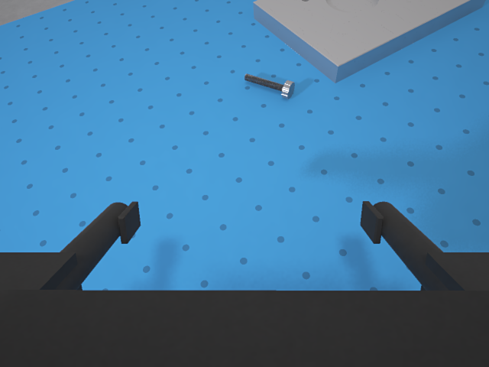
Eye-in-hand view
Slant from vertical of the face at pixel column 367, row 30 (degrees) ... 90
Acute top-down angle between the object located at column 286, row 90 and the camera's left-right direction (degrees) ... 30
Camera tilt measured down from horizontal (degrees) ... 56
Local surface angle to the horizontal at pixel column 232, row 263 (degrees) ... 0
